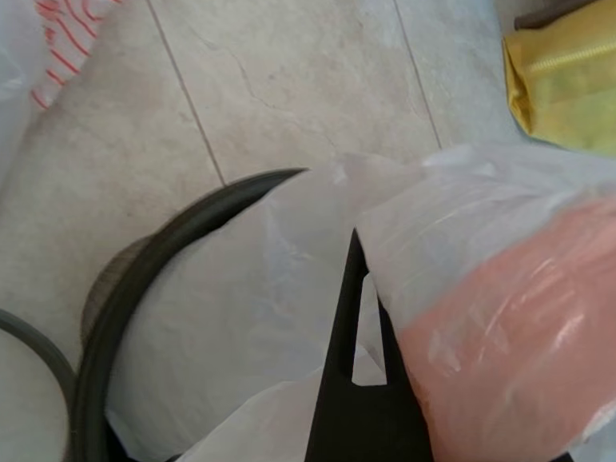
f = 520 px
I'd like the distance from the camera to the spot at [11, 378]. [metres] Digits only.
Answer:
0.471
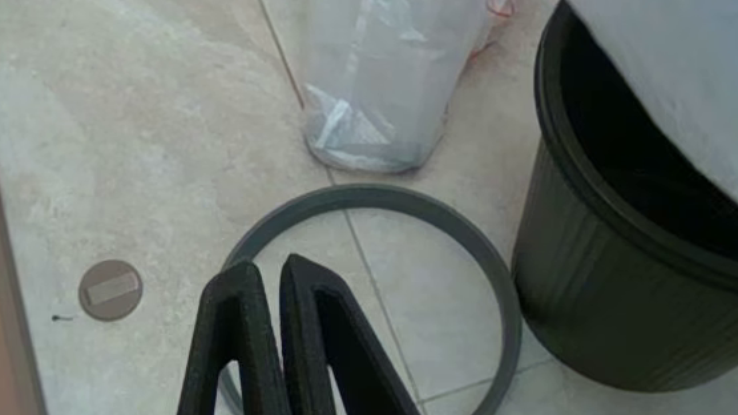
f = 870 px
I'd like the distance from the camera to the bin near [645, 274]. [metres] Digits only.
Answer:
0.545
